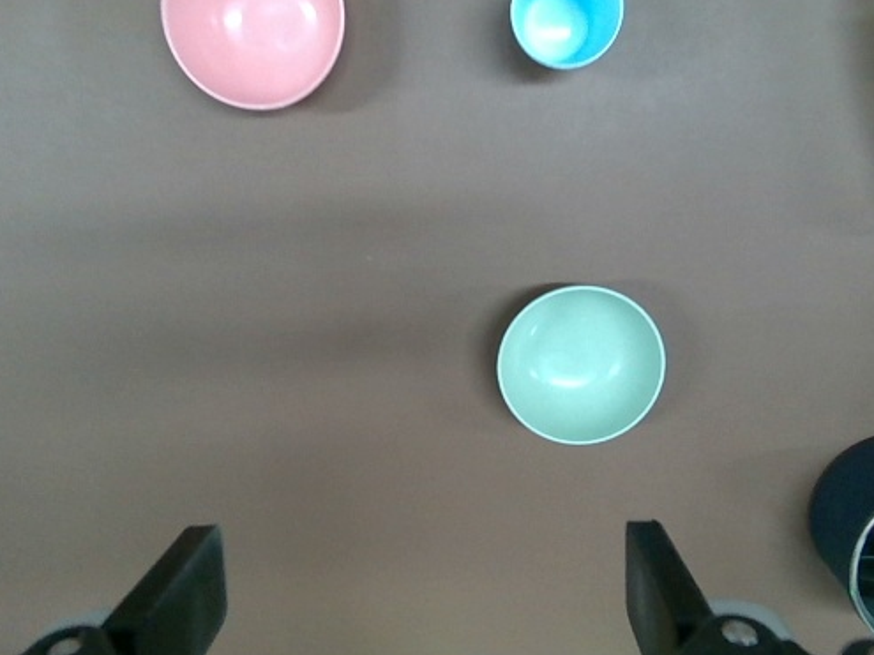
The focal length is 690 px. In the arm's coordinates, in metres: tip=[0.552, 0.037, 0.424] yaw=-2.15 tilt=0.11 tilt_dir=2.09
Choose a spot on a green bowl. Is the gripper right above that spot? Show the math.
Green bowl: at (580, 368)
Where the gripper would land: (478, 245)
Gap right in the picture ~ 0.086 m
Gap up in the picture ~ -0.106 m
Picture right, in the arm's axes = (cos(yaw), sin(yaw)) = (cos(-2.15), sin(-2.15)) = (-0.547, -0.837)
Picture up, in the arm's axes = (-sin(yaw), cos(yaw)) = (0.837, -0.547)
Move = gap right * picture right + gap up * picture up = 0.086 * (-0.547, -0.837) + (-0.106) * (0.837, -0.547) = (-0.136, -0.014) m
Goal = tip + move = (0.552, 0.037) + (-0.136, -0.014) = (0.416, 0.023) m
Distance to move = sqrt((-0.136)**2 + (-0.014)**2) = 0.137 m
Lined up (within 0.02 m)? 0.137 >= 0.02, so no
